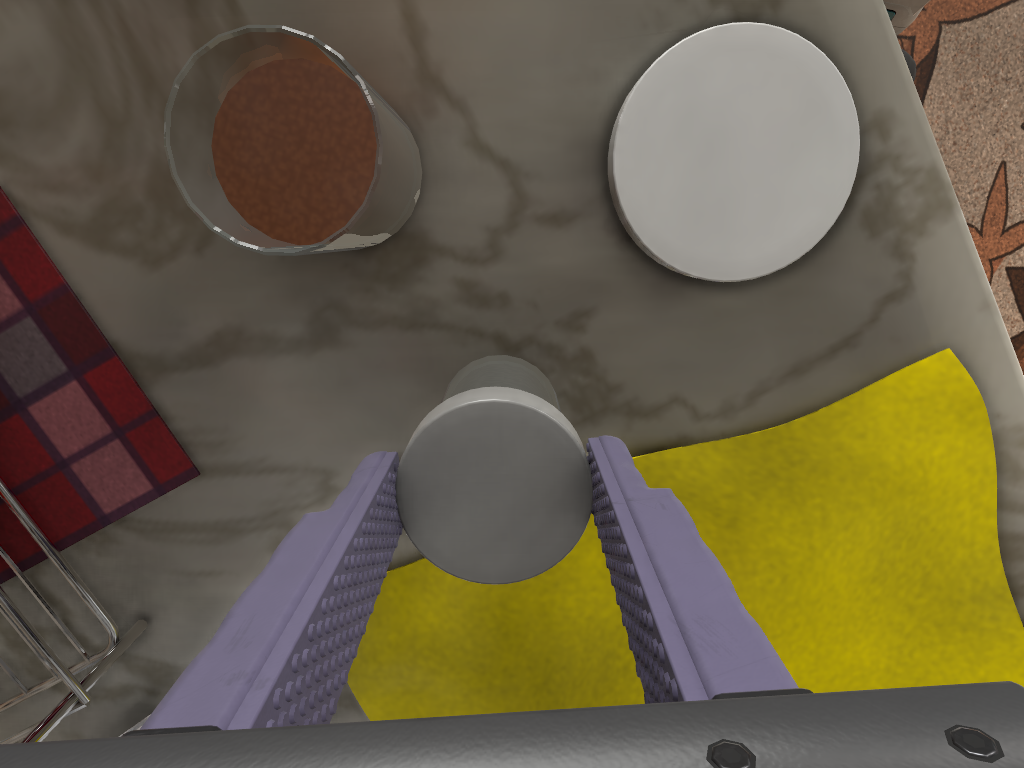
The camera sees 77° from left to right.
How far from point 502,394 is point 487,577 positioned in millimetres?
57

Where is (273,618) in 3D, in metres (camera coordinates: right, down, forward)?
(-0.042, 0.042, 0.114)

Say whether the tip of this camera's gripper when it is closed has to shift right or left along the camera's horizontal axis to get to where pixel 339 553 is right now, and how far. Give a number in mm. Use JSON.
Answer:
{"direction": "left", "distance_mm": 32}

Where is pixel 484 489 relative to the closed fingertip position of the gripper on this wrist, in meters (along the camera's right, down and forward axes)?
(-0.003, 0.001, -0.014)

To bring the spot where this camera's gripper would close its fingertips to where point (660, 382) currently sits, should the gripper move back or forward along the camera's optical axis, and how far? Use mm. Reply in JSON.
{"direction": "forward", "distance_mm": 108}

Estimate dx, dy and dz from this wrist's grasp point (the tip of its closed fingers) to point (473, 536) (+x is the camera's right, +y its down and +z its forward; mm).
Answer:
(-6, 16, -10)

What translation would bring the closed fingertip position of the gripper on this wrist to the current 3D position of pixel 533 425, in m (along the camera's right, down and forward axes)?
(0.012, -0.018, -0.018)

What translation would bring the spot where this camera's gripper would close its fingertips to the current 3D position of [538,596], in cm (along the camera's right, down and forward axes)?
(1.9, 8.2, 13.4)

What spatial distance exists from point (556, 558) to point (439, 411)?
0.190 ft

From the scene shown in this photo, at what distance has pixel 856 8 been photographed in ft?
0.907

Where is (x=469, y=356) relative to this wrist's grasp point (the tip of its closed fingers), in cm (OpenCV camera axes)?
(-1.5, -4.4, 10.6)

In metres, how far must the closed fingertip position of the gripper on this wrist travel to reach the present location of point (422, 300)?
0.127

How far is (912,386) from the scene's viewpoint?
313 mm

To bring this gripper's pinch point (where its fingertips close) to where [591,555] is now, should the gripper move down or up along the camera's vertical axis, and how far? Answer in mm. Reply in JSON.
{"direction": "down", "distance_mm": 59}

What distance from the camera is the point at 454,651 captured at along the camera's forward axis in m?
0.348

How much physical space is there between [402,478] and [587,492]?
0.056 metres

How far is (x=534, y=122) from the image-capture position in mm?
287

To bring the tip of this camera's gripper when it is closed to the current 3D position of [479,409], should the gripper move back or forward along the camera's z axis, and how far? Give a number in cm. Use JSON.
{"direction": "back", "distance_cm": 1.9}

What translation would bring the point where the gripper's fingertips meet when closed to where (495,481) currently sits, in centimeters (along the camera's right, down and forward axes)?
(0.0, -0.1, -1.4)

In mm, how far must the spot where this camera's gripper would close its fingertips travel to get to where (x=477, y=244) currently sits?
134
